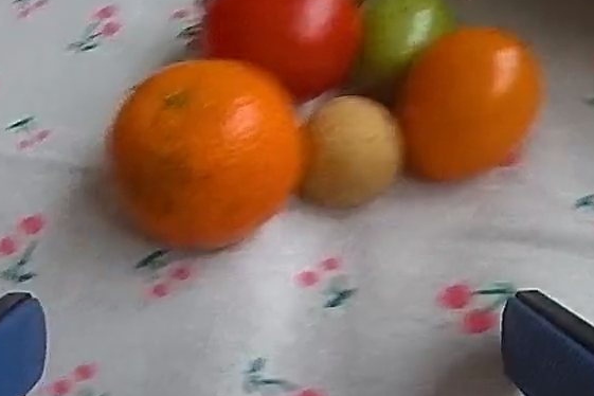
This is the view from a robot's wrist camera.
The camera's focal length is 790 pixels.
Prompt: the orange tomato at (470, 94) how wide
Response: Around 35 mm.

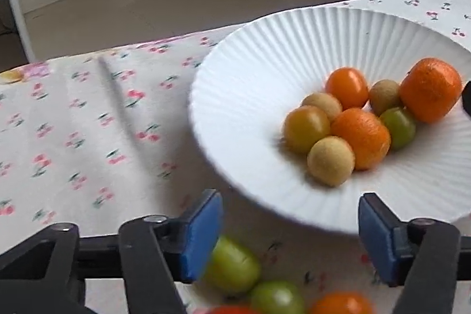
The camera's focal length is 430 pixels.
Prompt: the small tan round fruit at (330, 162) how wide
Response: Around 26 mm.

